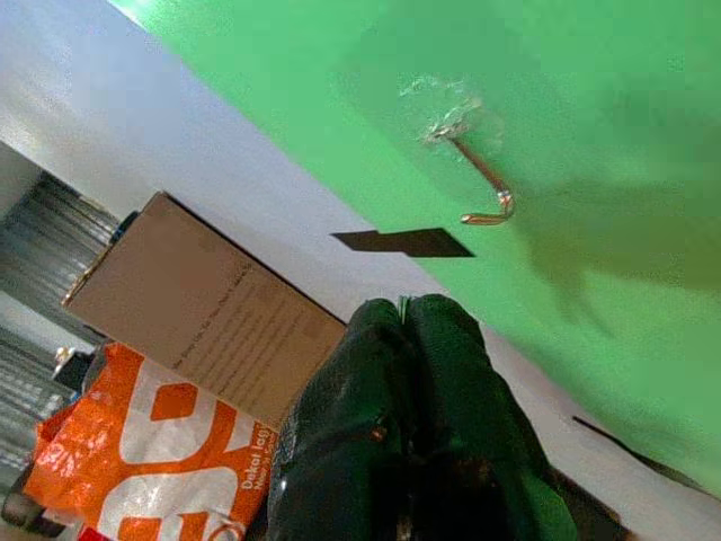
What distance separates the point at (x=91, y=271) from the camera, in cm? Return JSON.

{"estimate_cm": 50.3}

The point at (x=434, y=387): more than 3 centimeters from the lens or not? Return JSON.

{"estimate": true}

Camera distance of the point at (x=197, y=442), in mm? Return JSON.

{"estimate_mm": 652}

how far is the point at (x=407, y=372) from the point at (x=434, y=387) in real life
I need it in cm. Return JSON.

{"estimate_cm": 0.5}

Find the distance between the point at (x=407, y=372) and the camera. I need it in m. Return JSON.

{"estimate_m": 0.071}

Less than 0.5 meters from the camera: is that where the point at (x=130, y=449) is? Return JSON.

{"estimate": false}

